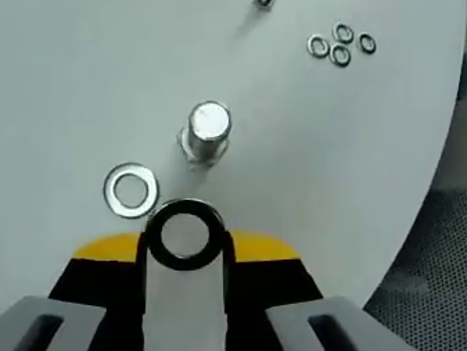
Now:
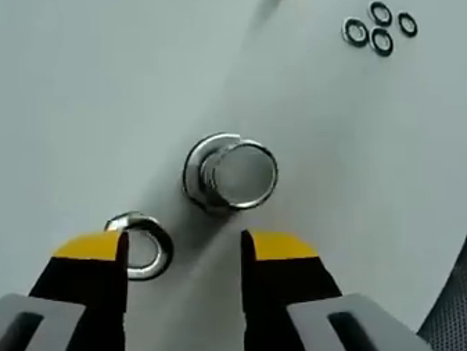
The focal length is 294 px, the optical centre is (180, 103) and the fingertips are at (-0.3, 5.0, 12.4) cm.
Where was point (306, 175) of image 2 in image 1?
[262, 174]
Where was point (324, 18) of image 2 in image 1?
[295, 35]
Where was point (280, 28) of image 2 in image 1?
[256, 41]
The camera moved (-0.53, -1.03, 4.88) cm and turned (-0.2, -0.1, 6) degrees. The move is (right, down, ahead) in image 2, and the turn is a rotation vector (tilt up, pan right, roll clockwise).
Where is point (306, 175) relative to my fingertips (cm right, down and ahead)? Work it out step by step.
Same point in image 1: (262, 174)
Lens distortion: too large to triangulate
Depth by eye ≈ 13.4 cm
Right of the camera ≈ 6.3 cm
Down from the camera ≈ 3.6 cm
Offset = (right, down, depth) - fingertips = (6.3, 3.6, 13.4) - (-0.3, 5.0, 12.4) = (6.6, -1.4, 1.0) cm
Between the fingers? no
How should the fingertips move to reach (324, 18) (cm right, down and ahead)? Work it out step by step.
Same point in image 1: (295, 35)
Lens distortion: too large to triangulate
Depth by eye ≈ 15.3 cm
Right of the camera ≈ 8.5 cm
Down from the camera ≈ -5.0 cm
Offset = (right, down, depth) - fingertips = (8.5, -5.0, 15.3) - (-0.3, 5.0, 12.4) = (8.8, -10.0, 2.9) cm
Between the fingers? no
